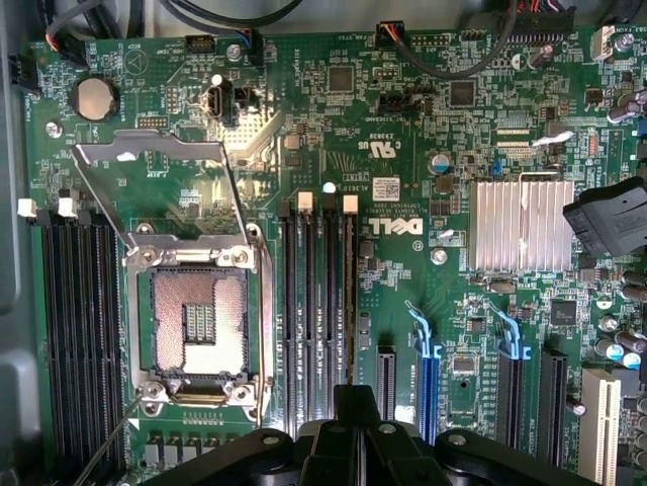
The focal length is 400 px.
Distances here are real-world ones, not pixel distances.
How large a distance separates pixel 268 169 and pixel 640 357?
0.205 meters

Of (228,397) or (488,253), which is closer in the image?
(488,253)

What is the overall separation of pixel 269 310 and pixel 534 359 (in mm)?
136

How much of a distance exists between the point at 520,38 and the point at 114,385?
0.266 m

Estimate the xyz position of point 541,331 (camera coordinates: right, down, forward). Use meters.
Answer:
(0.109, 0.042, 0.197)

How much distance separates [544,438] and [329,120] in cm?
19.2

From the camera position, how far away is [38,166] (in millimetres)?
207

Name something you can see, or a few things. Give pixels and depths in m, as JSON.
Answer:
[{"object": "processor socket", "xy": [197, 320], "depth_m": 0.207}, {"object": "ram", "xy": [349, 305], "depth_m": 0.197}, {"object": "white end clip", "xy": [351, 204], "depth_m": 0.179}]

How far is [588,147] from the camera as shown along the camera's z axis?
0.617ft

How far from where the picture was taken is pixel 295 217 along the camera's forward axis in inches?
7.78

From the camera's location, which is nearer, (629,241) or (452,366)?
(629,241)

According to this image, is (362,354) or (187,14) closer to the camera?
(187,14)

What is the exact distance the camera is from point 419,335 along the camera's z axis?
19.1 cm

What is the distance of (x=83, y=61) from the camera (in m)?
0.196

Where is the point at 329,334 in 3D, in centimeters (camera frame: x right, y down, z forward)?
(0.3, 4.4, 20.1)

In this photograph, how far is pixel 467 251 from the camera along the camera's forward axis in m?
0.196

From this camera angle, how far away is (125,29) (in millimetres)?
215

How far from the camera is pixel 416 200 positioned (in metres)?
0.196
